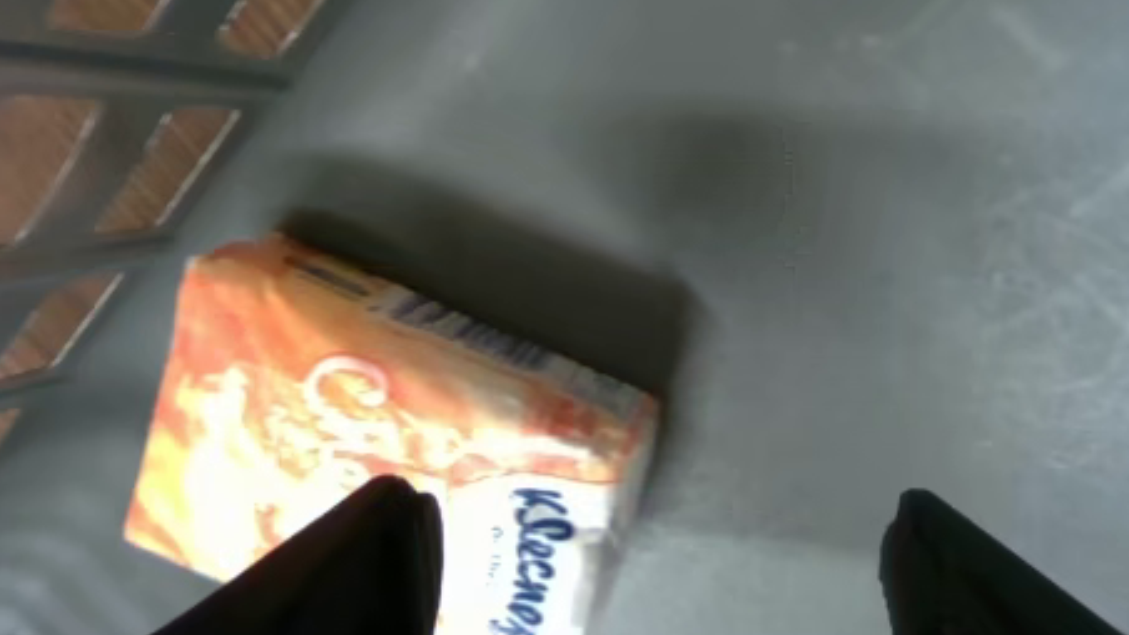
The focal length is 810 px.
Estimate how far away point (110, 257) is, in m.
0.128
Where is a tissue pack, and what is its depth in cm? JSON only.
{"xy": [355, 427], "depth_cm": 11.9}
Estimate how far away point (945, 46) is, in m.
0.120
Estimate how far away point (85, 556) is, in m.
0.172
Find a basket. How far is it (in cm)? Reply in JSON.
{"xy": [1052, 90], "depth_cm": 11.9}
